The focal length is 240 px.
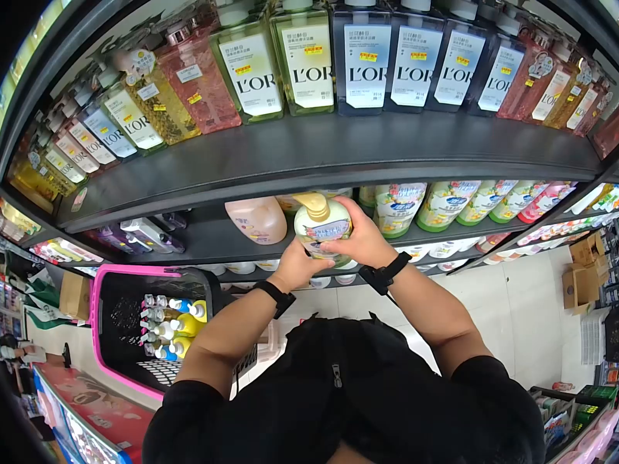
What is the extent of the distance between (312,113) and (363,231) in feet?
0.695

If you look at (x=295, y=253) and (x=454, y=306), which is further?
(x=295, y=253)

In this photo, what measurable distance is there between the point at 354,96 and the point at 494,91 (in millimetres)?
235

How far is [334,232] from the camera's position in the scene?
376 mm

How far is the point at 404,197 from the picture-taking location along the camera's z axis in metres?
0.413

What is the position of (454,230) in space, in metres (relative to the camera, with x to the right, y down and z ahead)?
(0.397, -0.002, 0.571)

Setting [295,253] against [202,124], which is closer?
[202,124]

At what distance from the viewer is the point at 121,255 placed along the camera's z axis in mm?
655

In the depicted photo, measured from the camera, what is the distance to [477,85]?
0.244 meters

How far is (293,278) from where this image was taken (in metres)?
0.457

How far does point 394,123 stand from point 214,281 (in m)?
0.514

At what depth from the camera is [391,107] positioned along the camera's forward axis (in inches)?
12.14

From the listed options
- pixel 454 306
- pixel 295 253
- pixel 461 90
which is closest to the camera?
pixel 461 90

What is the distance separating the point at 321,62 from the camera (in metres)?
0.246

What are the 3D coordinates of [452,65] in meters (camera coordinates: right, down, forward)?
(0.189, -0.232, 0.224)

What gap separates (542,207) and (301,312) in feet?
4.100

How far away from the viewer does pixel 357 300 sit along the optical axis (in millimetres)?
1316

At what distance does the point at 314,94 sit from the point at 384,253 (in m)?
0.281

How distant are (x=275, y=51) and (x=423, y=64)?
190 millimetres

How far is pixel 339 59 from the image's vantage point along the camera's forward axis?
235 millimetres

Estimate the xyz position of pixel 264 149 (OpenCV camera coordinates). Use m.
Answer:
(-0.071, -0.127, 0.352)

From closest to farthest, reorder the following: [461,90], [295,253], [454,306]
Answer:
[461,90] < [454,306] < [295,253]

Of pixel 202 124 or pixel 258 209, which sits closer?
pixel 202 124
